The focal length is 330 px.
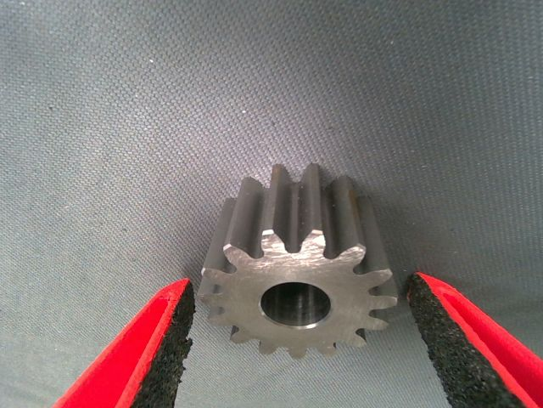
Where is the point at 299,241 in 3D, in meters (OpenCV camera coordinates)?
(0.005, 0.006, 0.065)

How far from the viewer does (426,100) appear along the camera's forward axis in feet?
0.208

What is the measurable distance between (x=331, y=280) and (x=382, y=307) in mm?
14

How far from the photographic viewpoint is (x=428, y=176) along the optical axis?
73 millimetres

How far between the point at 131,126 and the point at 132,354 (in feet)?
0.161

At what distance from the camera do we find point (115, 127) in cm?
7.1

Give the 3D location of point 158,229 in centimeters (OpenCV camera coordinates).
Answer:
(-3.1, 0.5, 8.8)

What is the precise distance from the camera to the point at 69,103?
0.069 metres

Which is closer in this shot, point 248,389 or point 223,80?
point 223,80

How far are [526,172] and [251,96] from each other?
0.062 meters

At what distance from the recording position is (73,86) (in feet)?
0.219

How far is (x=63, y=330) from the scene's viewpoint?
12.1 centimetres

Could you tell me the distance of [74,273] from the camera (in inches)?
4.00

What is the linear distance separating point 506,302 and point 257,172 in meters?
0.083

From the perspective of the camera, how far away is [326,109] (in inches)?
2.59

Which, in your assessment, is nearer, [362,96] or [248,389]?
[362,96]

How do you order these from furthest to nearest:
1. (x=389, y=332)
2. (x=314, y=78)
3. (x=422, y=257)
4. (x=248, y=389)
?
(x=248, y=389)
(x=389, y=332)
(x=422, y=257)
(x=314, y=78)

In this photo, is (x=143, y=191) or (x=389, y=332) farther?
(x=389, y=332)

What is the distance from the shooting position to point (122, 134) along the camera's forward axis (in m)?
0.072

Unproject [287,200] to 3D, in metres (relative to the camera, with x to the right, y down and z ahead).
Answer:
(0.003, -0.002, 0.071)

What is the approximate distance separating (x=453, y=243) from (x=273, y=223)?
0.051 meters

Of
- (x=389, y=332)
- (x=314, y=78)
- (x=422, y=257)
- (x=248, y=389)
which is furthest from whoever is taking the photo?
(x=248, y=389)

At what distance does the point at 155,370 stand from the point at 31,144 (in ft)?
0.193
